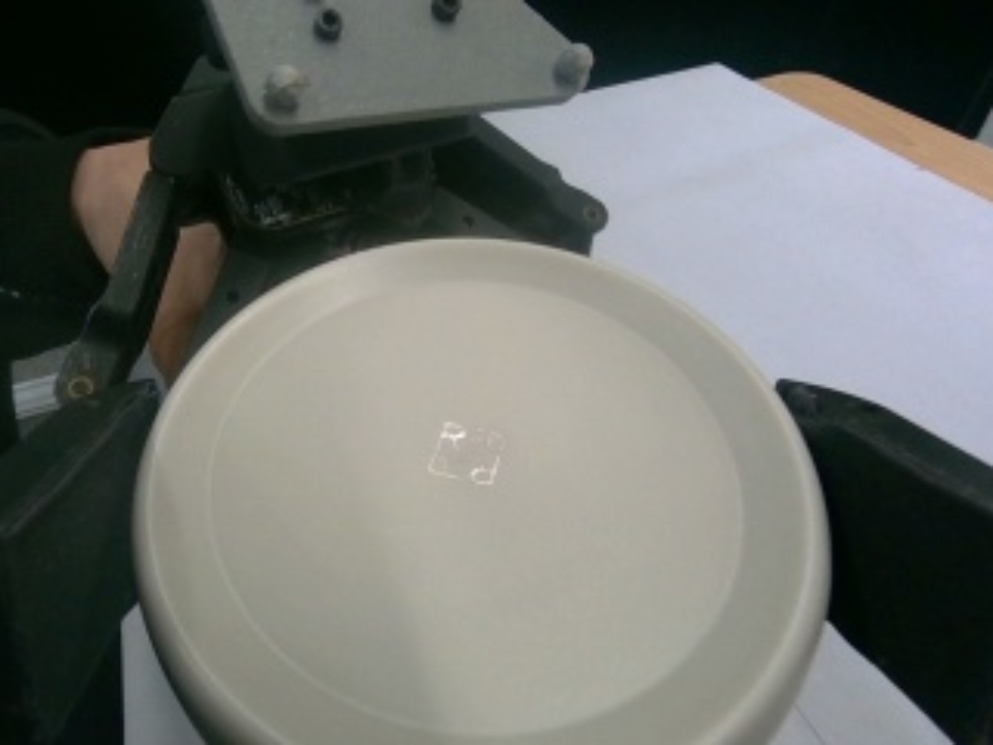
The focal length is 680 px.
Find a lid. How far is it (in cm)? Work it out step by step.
Location: (479, 519)
Opposite edges: (141, 492), (817, 492)
Size in pixels = 817 - 141 = 676 px
True size ~ 7.5 cm
Depth = focal length * true size / size in pixels = 680 * 7.5 / 676 = 7.5 cm
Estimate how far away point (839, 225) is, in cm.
39.5
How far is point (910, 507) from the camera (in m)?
0.068
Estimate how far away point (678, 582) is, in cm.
7.1
